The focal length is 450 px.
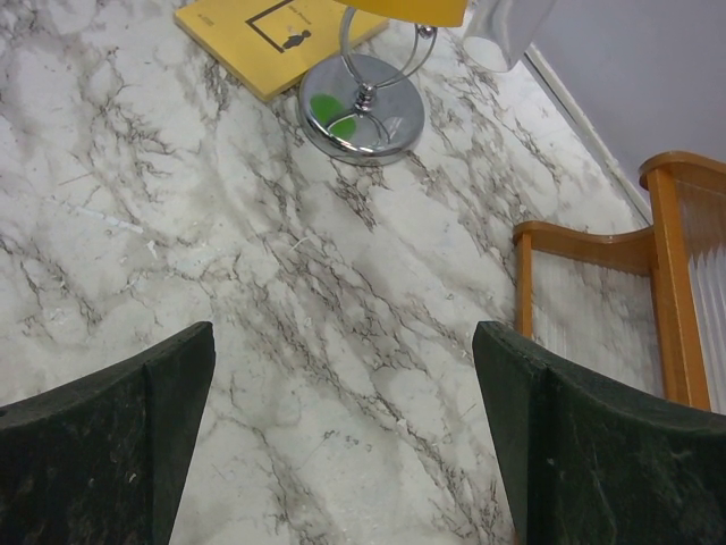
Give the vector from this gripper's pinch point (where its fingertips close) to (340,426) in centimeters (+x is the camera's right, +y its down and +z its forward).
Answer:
(-1.4, 11.2, 23.3)

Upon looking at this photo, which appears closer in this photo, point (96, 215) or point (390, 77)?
point (96, 215)

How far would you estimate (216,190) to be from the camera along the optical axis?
44.0 centimetres

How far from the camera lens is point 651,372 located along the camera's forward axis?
46.9 centimetres

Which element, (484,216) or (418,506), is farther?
(484,216)

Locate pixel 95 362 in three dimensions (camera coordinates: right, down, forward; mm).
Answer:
(-219, 72, 360)

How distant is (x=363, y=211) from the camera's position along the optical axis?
0.467 meters

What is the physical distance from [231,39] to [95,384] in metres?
0.505

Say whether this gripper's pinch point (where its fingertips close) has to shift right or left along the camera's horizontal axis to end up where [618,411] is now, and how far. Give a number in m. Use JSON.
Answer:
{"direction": "right", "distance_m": 0.048}

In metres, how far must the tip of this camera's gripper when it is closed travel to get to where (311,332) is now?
0.264

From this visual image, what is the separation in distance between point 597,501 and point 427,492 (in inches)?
13.29

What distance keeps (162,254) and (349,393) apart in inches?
8.28

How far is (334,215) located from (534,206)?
24.0cm

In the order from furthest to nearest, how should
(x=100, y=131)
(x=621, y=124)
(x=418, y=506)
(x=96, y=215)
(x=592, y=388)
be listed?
(x=621, y=124), (x=100, y=131), (x=96, y=215), (x=418, y=506), (x=592, y=388)

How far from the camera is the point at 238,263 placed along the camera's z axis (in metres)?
0.417

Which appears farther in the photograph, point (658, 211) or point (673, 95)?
point (673, 95)

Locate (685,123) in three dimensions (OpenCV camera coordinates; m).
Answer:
(0.369, -0.174, 0.507)

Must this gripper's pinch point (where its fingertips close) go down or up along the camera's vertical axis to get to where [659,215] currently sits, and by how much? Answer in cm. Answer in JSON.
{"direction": "up", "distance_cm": 6.4}

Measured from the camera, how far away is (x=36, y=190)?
0.401 m

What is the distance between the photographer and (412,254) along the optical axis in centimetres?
46.0

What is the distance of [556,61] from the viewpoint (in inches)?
24.39

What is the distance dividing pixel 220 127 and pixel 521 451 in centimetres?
45.2

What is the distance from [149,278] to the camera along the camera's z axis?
15.50 inches

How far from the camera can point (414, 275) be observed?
452 millimetres

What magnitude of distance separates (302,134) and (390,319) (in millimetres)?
225

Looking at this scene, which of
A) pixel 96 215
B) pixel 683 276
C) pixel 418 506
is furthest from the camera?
pixel 96 215

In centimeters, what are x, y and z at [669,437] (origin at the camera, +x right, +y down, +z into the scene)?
(3.9, 2.1, 5.6)
